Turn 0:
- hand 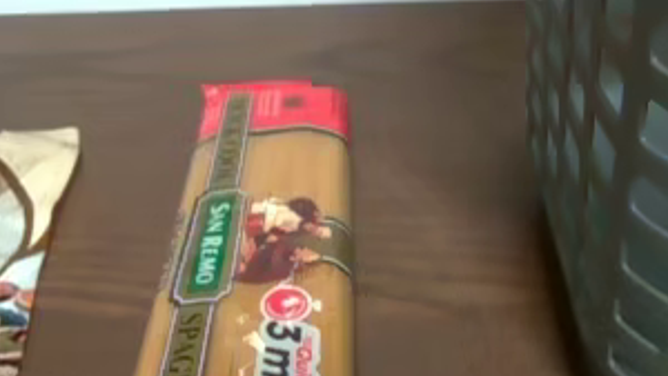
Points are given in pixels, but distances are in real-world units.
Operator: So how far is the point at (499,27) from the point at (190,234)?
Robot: 33.4 cm.
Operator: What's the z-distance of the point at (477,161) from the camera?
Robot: 42.3 cm.
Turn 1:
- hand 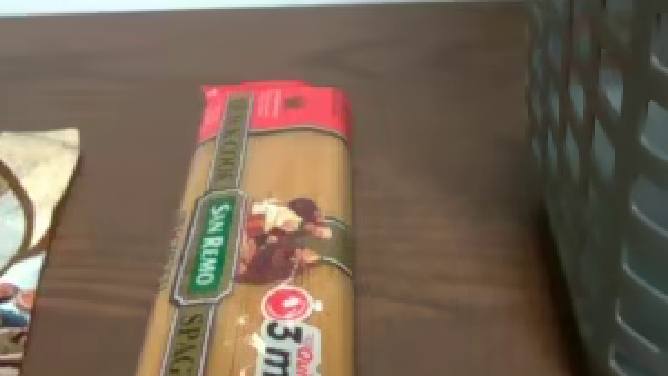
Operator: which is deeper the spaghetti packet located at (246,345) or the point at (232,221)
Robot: The point at (232,221).
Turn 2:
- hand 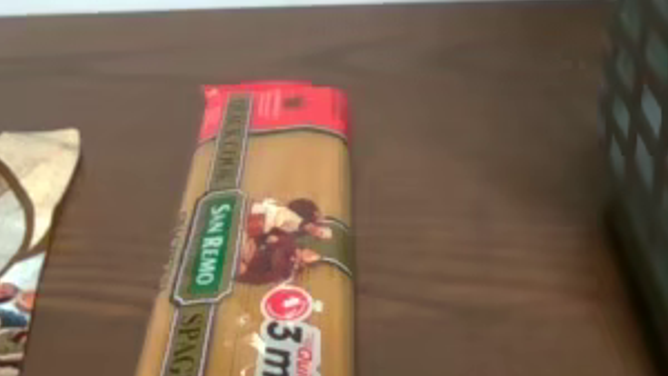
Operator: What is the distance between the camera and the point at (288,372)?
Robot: 26.6 cm.
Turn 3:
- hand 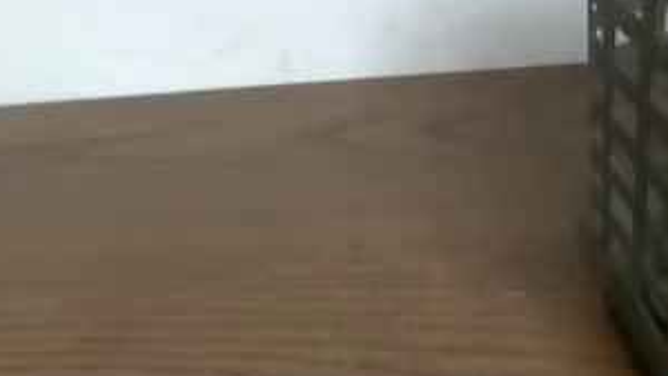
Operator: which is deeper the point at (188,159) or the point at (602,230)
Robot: The point at (188,159).
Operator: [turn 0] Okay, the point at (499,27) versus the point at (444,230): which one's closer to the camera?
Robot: The point at (444,230).
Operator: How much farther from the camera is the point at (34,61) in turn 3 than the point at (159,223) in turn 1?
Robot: 22.8 cm.
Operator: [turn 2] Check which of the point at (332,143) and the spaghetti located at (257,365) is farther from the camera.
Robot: The point at (332,143).
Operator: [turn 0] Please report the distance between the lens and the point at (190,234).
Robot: 33.6 cm.
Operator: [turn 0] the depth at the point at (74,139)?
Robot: 45.3 cm.
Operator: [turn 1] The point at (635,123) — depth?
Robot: 19.7 cm.
